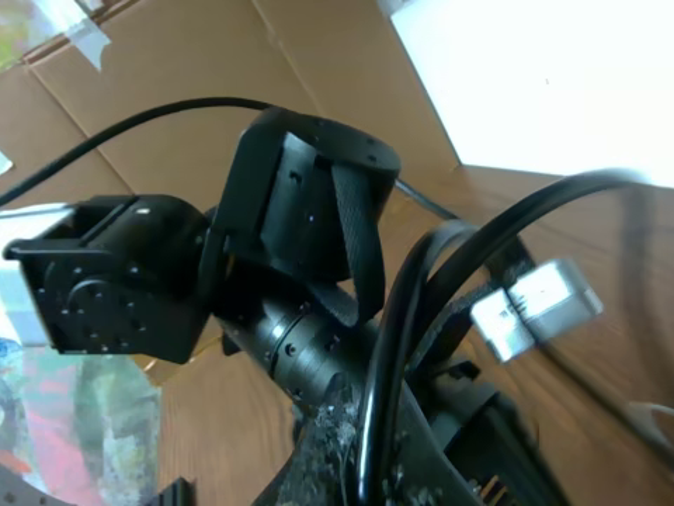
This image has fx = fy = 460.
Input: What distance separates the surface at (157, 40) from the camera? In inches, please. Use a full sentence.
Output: The surface at (157, 40) has a depth from the camera of 32.2 inches.
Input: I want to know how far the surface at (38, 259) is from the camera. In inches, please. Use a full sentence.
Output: The surface at (38, 259) lies at roughly 7.4 inches from the camera.
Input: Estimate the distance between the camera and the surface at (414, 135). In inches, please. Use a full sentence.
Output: From the lens, the surface at (414, 135) is about 38.7 inches away.
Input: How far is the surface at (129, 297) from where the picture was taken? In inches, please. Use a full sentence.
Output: The z-distance from the camera to the surface at (129, 297) is 7.4 inches.
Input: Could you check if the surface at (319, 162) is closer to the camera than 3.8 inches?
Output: nope
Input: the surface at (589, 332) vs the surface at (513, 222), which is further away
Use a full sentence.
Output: In this photo, of the surface at (589, 332) and the surface at (513, 222), the more distant one is the surface at (589, 332).
